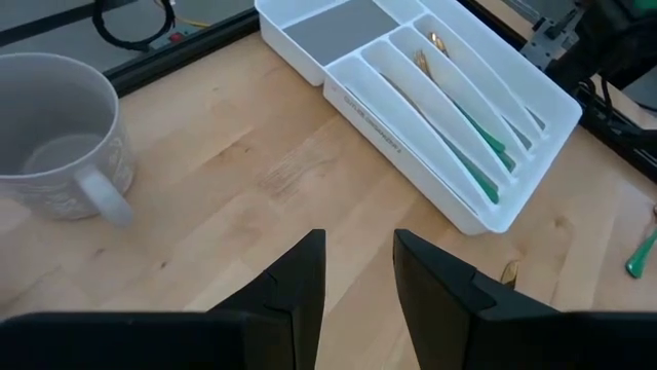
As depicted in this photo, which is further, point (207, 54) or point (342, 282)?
point (207, 54)

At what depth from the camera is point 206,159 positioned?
0.337 m

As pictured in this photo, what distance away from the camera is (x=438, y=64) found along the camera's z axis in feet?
1.537

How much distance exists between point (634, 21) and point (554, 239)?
1.004 feet

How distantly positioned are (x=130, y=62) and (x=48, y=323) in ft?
1.255

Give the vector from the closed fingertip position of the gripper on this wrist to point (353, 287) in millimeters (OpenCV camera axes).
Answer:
(12, 76, 211)

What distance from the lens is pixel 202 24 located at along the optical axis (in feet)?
5.113

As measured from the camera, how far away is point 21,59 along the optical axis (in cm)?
23.3

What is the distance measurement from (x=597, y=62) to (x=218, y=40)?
53.4 cm

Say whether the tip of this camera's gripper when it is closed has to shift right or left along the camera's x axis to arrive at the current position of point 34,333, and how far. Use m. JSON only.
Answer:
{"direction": "left", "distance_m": 0.042}

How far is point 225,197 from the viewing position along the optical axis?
1.068 feet

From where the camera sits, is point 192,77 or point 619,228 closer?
point 192,77

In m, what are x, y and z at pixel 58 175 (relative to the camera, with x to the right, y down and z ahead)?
(-0.175, -0.008, 0.210)

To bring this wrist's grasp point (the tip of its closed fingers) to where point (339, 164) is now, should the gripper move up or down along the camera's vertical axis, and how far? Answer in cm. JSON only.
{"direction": "up", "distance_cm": 4.6}

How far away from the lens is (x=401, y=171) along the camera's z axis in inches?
15.40

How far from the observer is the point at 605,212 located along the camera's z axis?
18.32 inches

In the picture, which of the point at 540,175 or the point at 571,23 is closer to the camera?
the point at 540,175

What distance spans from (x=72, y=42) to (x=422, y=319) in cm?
176.2

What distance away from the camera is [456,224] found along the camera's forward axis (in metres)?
0.378

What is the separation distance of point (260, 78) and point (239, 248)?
8.29 inches

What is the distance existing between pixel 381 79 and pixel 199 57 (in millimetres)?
216

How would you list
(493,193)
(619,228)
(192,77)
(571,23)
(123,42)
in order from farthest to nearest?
(123,42) → (571,23) → (619,228) → (493,193) → (192,77)

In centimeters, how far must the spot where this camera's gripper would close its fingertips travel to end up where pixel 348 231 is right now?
23.7

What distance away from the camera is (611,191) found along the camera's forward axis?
1.606 feet

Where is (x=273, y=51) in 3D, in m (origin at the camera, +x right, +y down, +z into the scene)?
(-0.074, -0.175, 0.426)

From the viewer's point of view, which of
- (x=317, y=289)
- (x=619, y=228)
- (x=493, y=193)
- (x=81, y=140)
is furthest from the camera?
(x=619, y=228)

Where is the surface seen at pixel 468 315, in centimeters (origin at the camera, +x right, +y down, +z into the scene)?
(2.6, 2.4, 6.2)
